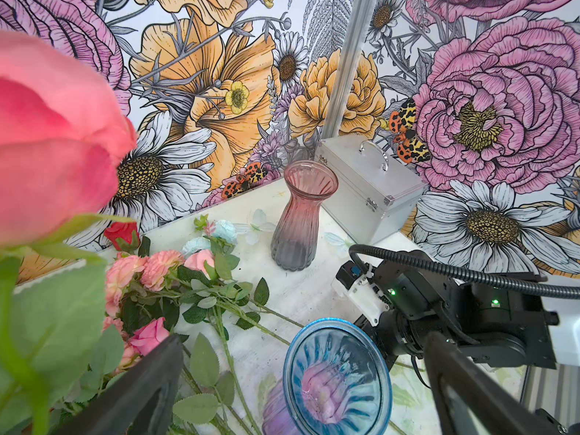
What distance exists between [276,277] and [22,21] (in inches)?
19.76

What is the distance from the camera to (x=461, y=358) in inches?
3.06

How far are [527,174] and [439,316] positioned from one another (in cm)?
45.2

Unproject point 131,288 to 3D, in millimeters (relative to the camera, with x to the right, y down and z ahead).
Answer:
(-249, 105, 414)

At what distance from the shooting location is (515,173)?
0.501 meters

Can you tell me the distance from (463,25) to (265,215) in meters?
0.595

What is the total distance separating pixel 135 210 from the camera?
0.544 meters

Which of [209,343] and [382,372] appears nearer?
[382,372]

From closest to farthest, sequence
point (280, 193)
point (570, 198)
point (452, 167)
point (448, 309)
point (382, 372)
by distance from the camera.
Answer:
point (382, 372) < point (448, 309) < point (570, 198) < point (452, 167) < point (280, 193)

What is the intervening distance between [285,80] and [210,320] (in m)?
0.525

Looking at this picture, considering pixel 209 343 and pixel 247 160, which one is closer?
pixel 209 343

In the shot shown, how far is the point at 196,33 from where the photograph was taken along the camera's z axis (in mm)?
423

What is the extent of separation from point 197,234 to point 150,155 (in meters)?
0.182

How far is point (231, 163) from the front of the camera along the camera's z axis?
0.643m

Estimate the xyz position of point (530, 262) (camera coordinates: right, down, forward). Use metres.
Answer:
(0.561, 0.099, 0.539)

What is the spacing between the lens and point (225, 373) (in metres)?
0.401

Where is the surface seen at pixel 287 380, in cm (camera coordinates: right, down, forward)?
(-0.2, 13.2, 21.9)

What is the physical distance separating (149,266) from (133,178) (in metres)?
0.185

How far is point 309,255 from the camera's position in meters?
0.534

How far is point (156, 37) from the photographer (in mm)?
392

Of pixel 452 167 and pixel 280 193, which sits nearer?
pixel 452 167

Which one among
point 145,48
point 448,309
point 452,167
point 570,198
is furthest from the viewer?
point 452,167

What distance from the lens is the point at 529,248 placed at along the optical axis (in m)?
0.530
